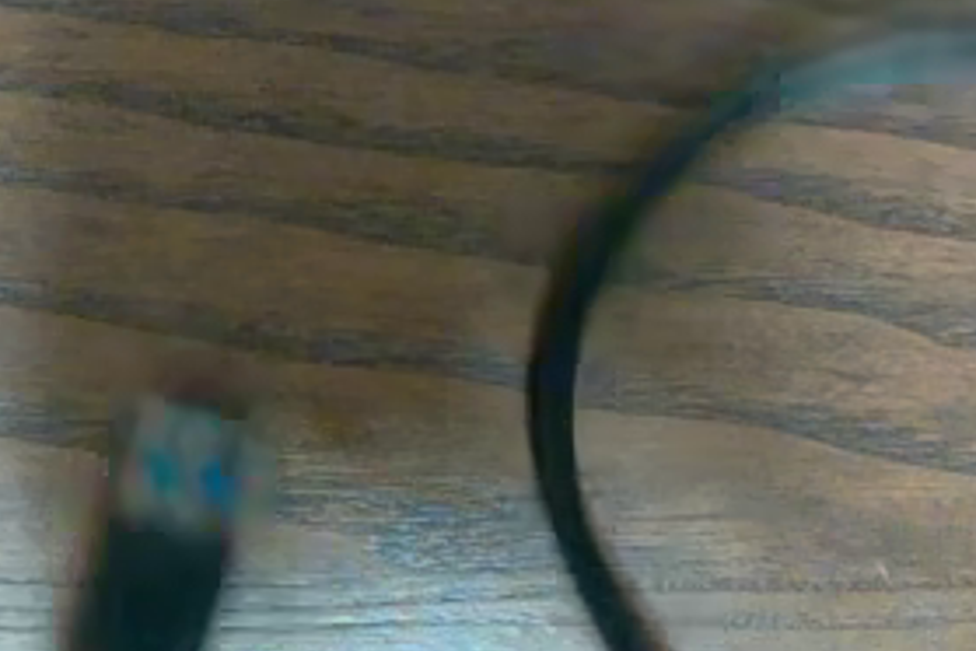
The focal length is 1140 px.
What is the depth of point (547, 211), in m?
0.13
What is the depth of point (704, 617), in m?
0.14
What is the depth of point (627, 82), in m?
0.13
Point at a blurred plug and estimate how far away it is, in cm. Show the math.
Pixel: (166, 537)
Edges: (79, 595), (211, 628)
Apparent size = √((211 - 79)² + (628 - 595)²) = 136 px
Physical size ≈ 1.6 cm
Depth = focal length · physical size / apparent size = 1140 · 1.6 / 136 = 13.4 cm
